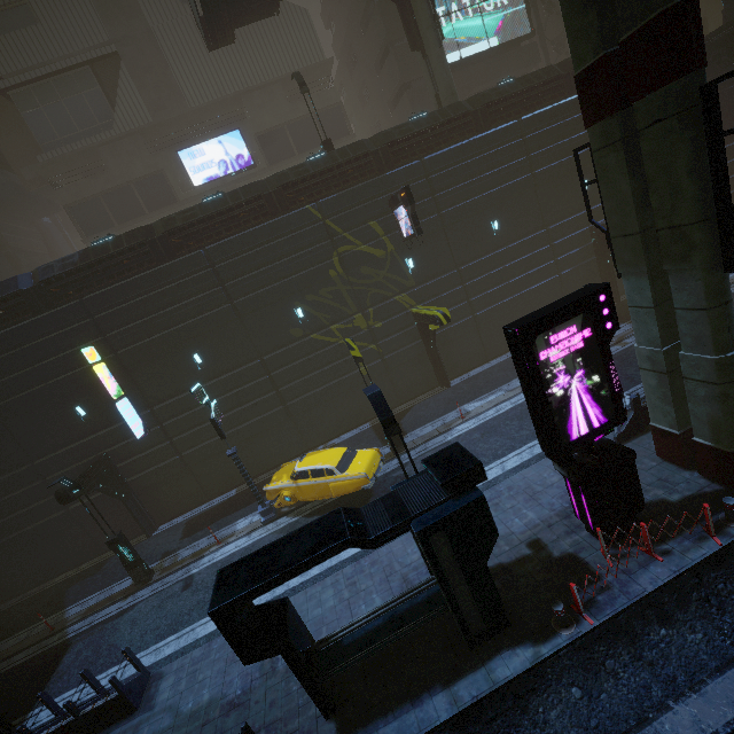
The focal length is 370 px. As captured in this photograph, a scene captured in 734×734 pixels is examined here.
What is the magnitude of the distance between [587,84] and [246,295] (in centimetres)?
1556

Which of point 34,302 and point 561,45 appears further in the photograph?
point 561,45

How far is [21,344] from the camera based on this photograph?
16.9 m

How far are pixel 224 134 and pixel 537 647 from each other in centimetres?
3652

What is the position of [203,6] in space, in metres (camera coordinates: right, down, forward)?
(-8.09, -17.86, 18.17)

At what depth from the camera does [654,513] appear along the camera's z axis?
9.23 meters

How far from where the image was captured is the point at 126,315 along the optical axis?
57.5 feet

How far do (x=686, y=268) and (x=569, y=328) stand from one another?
9.02 ft

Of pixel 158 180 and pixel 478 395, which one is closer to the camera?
pixel 478 395

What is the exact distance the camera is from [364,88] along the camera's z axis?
35875mm

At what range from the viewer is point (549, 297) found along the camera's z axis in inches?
889

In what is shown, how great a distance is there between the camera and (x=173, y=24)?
2800cm

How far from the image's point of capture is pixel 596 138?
26.8ft

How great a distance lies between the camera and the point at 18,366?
1694 cm

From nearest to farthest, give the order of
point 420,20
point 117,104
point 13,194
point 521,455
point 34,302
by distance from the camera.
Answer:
point 521,455 < point 34,302 < point 420,20 < point 117,104 < point 13,194

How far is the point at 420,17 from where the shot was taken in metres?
20.8

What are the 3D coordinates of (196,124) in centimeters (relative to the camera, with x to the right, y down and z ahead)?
(-1370, -1951, 2952)

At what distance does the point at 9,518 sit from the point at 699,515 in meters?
27.2

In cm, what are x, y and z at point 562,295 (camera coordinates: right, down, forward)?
(1218, -446, 2286)

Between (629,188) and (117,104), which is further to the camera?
(117,104)

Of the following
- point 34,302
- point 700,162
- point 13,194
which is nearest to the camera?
point 700,162

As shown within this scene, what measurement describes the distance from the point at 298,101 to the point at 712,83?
32.2m

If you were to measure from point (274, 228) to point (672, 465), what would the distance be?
59.5ft
